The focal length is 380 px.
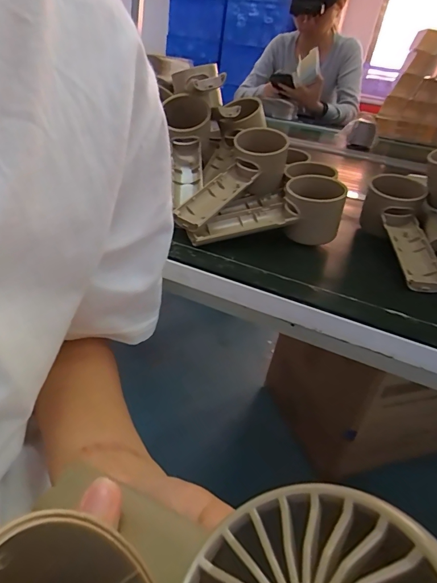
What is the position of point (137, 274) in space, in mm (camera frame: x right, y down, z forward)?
(-54, -12, 248)

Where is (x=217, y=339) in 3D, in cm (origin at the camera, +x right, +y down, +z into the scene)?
(-0.8, 17.8, 148.0)

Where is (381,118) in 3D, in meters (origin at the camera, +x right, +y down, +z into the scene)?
(0.491, -0.528, 1.152)

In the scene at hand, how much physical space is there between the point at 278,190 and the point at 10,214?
0.34 meters

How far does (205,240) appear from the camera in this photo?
34.4 cm

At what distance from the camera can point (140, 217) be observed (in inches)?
8.64

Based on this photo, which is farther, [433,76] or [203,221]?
[433,76]

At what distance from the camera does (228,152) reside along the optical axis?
0.44 meters

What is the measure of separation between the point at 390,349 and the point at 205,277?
0.15 meters

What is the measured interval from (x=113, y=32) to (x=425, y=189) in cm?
35.9

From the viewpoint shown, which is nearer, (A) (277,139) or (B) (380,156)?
(A) (277,139)

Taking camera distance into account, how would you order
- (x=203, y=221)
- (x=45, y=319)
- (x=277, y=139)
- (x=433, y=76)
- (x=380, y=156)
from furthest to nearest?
1. (x=433, y=76)
2. (x=380, y=156)
3. (x=277, y=139)
4. (x=203, y=221)
5. (x=45, y=319)

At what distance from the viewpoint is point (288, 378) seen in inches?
42.34

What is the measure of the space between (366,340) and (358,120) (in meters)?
0.83

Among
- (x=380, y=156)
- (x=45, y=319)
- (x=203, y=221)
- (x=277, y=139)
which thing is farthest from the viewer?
(x=380, y=156)

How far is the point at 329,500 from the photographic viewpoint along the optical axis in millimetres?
85

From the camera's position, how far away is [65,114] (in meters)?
0.14

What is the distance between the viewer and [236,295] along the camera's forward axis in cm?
32.4

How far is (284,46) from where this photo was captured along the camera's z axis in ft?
4.75

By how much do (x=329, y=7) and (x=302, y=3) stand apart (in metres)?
0.10

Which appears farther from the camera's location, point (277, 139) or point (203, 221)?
point (277, 139)

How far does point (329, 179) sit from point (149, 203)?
23.2 cm

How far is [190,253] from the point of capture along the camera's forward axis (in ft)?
1.12
